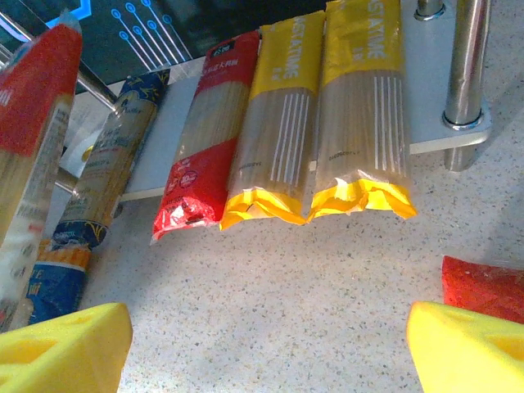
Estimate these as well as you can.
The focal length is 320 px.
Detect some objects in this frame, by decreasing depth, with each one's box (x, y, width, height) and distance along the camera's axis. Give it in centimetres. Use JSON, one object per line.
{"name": "blue pasta package", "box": [26, 241, 65, 83], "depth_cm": 40.5}
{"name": "blue pasta package", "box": [53, 70, 116, 180], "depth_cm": 36.4}
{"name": "metal shelf rack", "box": [57, 0, 435, 201], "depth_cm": 31.5}
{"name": "red pasta package", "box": [151, 31, 109, 211], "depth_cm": 29.7}
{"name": "yellow pasta package", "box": [220, 11, 105, 218], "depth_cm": 27.8}
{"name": "yellow pasta package", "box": [308, 0, 109, 221], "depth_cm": 24.7}
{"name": "red plastic package", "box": [0, 13, 82, 319], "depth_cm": 23.3}
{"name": "red plastic package", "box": [442, 255, 82, 68], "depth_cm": 21.9}

